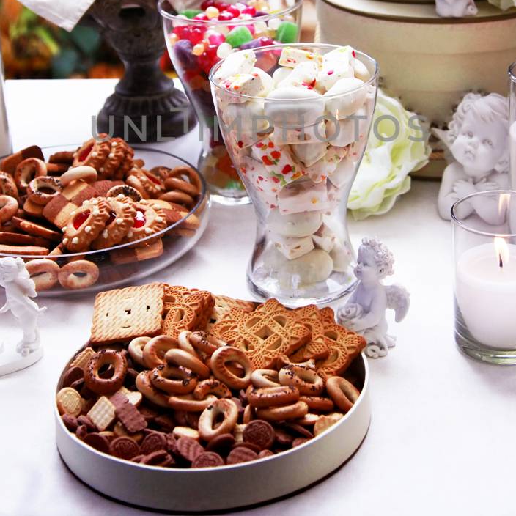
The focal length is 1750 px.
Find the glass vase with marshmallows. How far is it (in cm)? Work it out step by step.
Pixel: (298, 158)
Edge pixels: (294, 44), (303, 304)
Apparent span = √((303 − 294)² + (304 − 44)²) = 260 px
True span ≈ 18.3 cm
Distance from the camera = focal length × true span ÷ apparent span = 1750 × 18.3 ÷ 260 = 123.2 cm
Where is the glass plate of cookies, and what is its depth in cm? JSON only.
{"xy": [71, 215], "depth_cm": 131.0}
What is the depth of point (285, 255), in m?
1.269
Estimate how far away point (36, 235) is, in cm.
130.9
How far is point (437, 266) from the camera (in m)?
1.321
